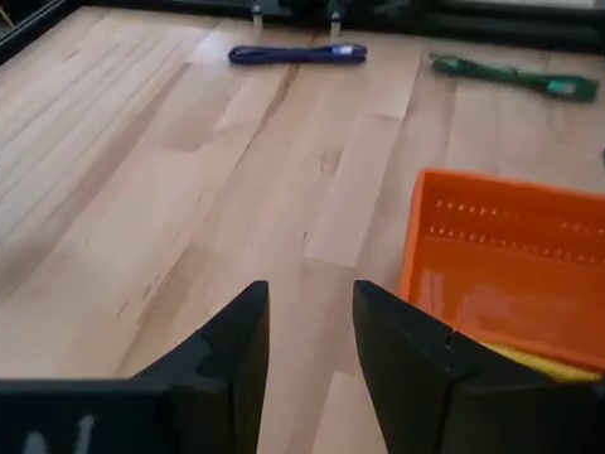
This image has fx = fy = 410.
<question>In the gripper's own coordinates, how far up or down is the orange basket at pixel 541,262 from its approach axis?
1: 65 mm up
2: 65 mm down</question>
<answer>2: 65 mm down</answer>
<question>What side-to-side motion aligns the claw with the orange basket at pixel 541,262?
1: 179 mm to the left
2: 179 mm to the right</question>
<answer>2: 179 mm to the right</answer>
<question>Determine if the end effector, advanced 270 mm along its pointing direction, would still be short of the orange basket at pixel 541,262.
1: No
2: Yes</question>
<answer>1: No</answer>
